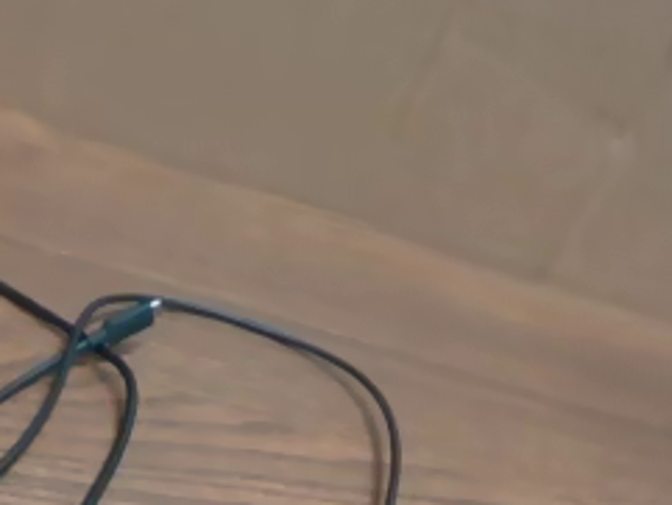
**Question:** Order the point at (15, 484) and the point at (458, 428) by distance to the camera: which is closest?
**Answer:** The point at (15, 484).

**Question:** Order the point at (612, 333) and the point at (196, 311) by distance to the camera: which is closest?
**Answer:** The point at (196, 311).

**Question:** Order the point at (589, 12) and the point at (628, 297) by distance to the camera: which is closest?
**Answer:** The point at (589, 12).

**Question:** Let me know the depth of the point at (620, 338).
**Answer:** 64.8 centimeters.

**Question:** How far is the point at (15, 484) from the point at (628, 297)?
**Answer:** 52.6 centimeters.

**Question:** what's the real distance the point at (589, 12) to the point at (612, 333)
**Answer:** 21.3 centimeters.

